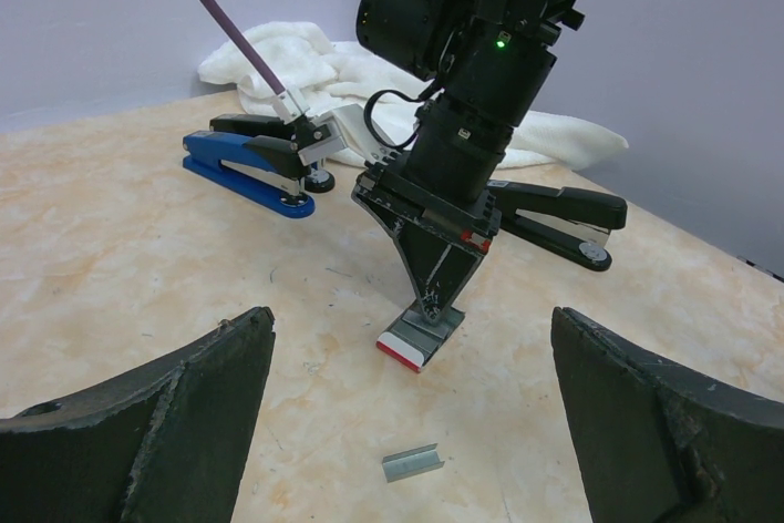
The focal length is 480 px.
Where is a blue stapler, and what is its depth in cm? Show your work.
Pixel: (241, 152)
Endpoints: (207, 131), (328, 190)
Size in the image = sqrt((328 - 207)^2 + (190 - 131)^2) = 135 px
Real size: about 13.3 cm
Distance from the camera = focal length * real size / size in the image = 480 * 13.3 / 135 = 47.3 cm
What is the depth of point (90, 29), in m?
0.53
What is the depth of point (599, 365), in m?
0.11
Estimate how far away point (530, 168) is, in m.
0.62
